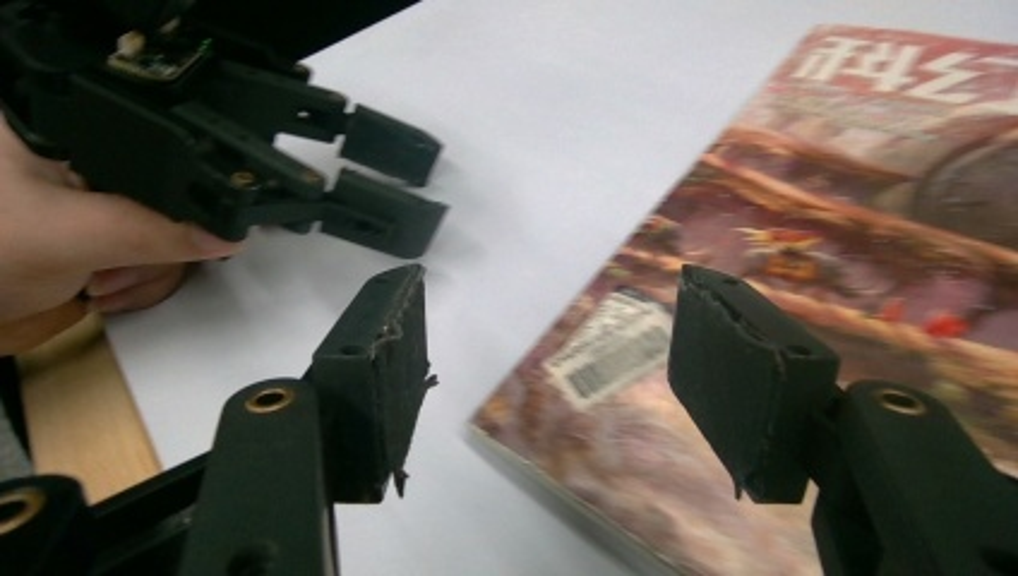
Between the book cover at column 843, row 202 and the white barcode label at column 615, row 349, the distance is 0.098 m.
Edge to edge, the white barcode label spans 0.024 m.
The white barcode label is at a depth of 0.155 m.
